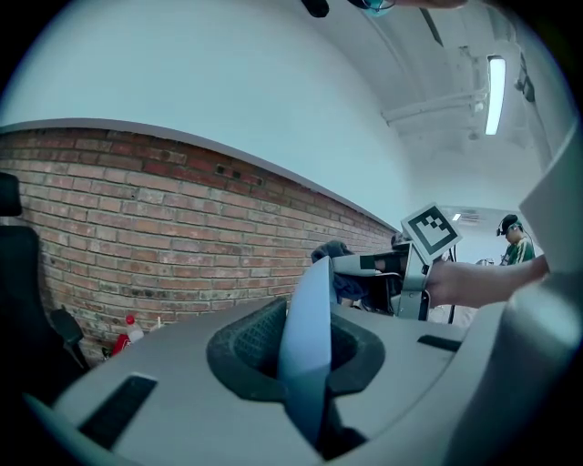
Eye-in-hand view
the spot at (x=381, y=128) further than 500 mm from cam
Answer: Yes.
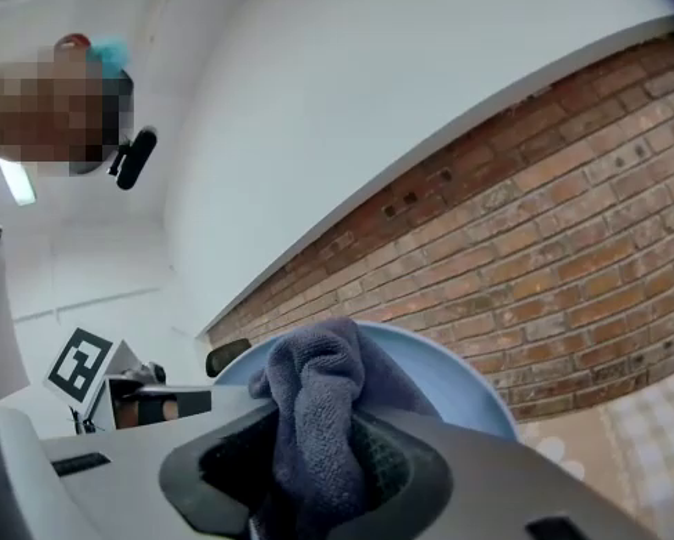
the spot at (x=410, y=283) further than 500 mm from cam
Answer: Yes.
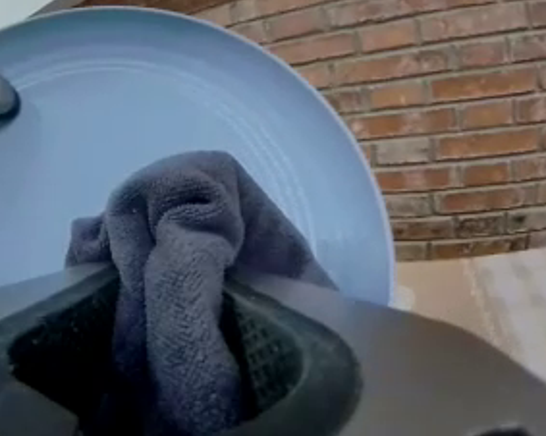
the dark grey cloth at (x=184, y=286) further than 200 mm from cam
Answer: No.
